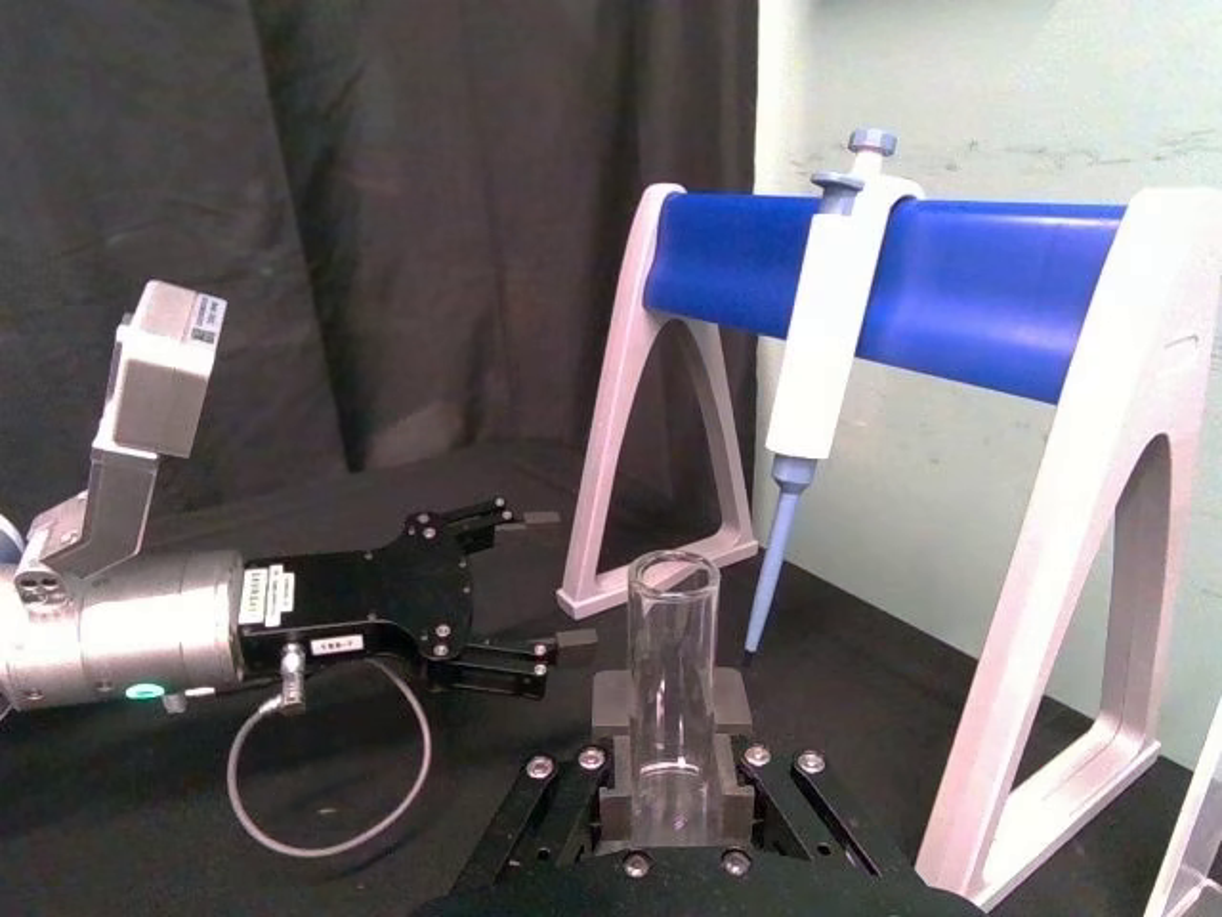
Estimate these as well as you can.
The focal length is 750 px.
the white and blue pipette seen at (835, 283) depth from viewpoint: 0.31 m.
